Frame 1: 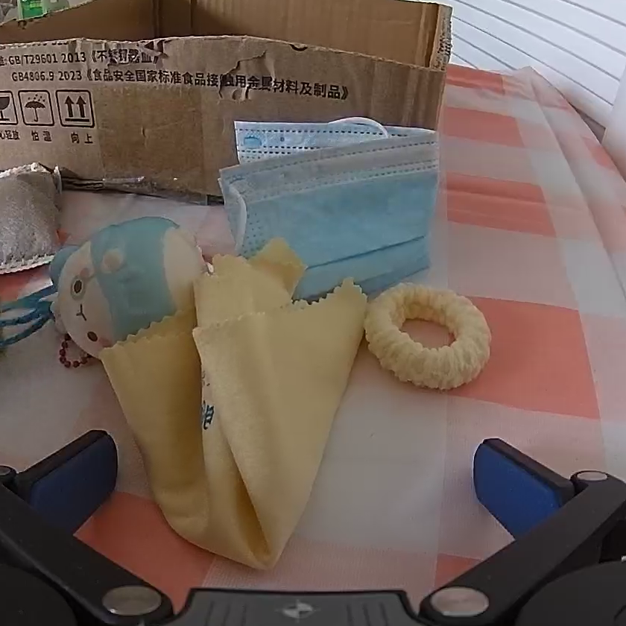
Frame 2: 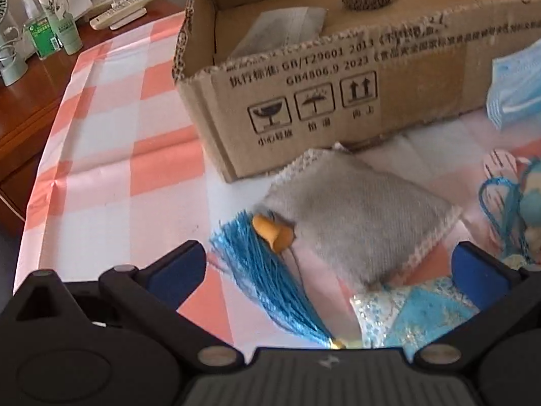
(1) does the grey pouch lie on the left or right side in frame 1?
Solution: left
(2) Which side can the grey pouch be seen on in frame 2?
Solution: right
